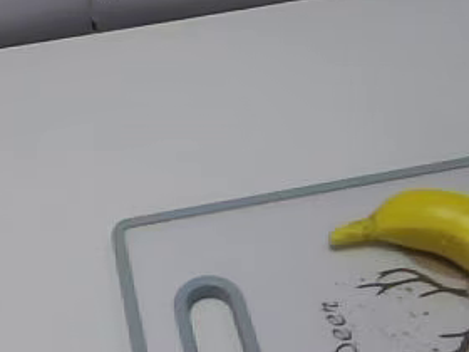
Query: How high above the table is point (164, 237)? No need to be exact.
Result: About 0 mm.
